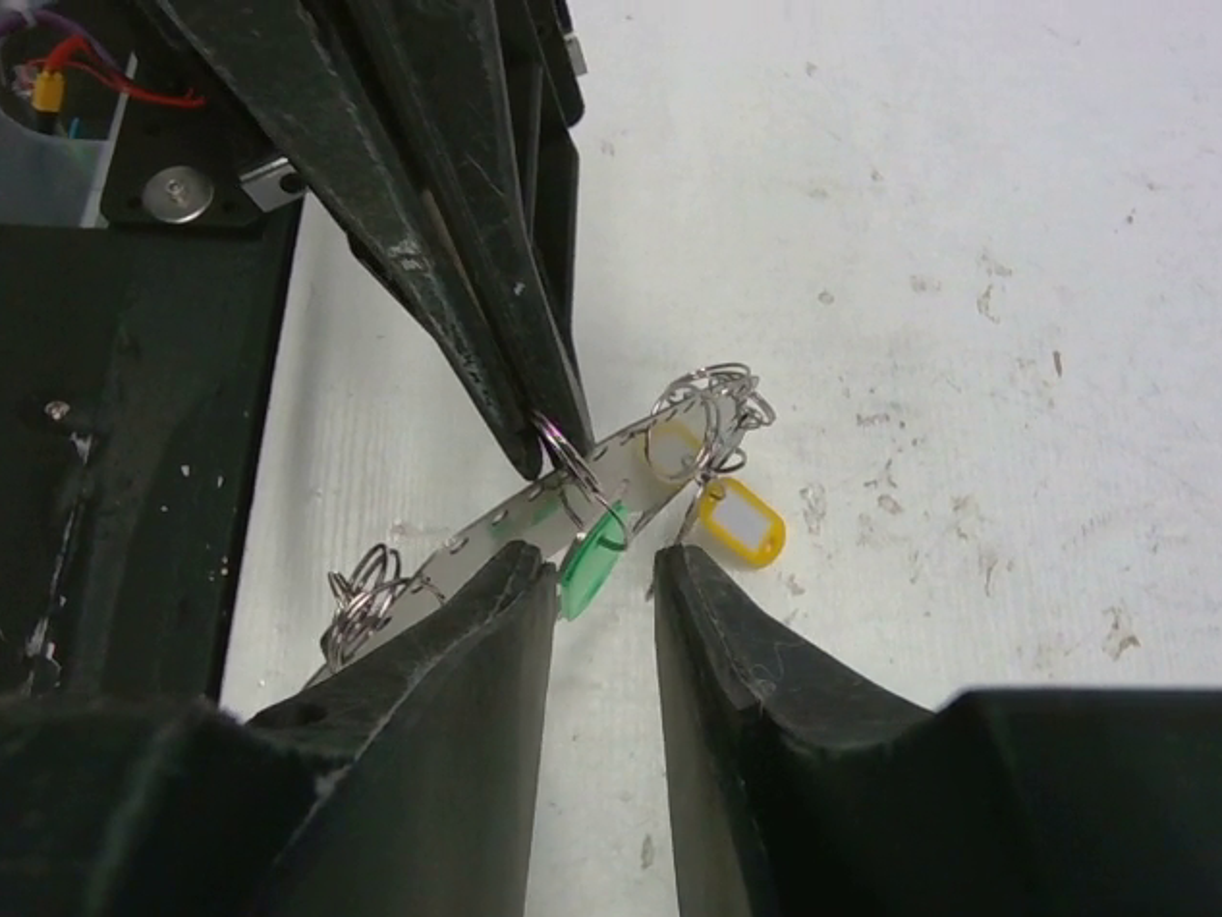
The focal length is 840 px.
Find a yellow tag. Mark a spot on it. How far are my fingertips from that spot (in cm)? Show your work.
Where the fingertips would meet: at (600, 565), depth ≈ 14.9 cm
Yellow tag: at (740, 520), depth ≈ 33.2 cm
Ahead = object depth - fingertip depth = 33.2 - 14.9 = 18.3 cm
Right of the fingertips ≈ 5.1 cm
Down from the fingertips ≈ 0.5 cm
Distance = √(ahead² + right² + down²) = √(18.3² + 5.1² + 0.5²) = 19.0 cm
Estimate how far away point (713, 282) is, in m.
0.381
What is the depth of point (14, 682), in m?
0.298
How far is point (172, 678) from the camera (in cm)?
30.5
